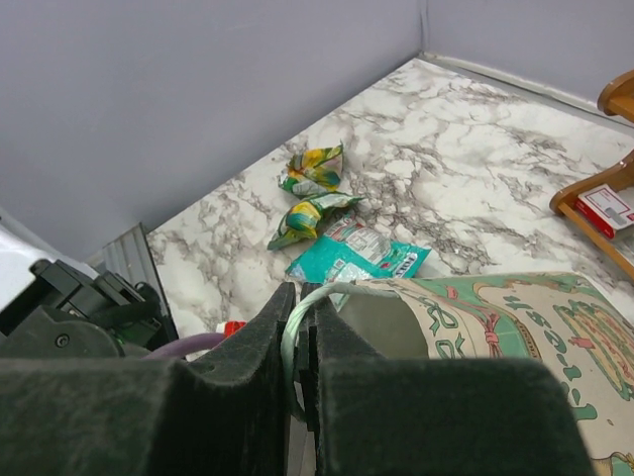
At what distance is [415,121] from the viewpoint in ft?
2.430

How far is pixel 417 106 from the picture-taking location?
0.768 metres

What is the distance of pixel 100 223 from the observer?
80.3cm

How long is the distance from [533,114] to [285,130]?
0.481m

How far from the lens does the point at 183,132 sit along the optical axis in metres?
0.771

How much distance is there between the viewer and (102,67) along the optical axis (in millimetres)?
647

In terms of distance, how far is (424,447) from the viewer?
0.030m

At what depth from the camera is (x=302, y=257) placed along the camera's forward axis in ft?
1.877

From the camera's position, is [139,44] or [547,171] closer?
[547,171]

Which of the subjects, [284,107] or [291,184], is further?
[284,107]

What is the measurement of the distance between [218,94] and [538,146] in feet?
1.860

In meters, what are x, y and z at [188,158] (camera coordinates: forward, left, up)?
(0.806, 0.261, 0.162)

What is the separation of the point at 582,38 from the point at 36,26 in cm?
80.7

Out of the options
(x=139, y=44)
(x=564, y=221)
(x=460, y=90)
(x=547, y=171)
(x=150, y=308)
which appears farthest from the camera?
(x=460, y=90)

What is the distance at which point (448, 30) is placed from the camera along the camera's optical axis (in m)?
0.814

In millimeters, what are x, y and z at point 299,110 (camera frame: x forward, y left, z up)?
(858, 38, 274)

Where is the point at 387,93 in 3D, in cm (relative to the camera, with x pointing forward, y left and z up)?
(83.2, -14.7, 30.3)

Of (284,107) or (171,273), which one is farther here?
(284,107)

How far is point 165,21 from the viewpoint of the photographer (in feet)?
2.139

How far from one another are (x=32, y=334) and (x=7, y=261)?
10.9cm

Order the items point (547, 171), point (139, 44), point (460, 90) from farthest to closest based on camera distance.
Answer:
point (460, 90) → point (139, 44) → point (547, 171)

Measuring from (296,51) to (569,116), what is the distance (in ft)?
1.641

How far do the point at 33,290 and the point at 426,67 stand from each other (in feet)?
2.710
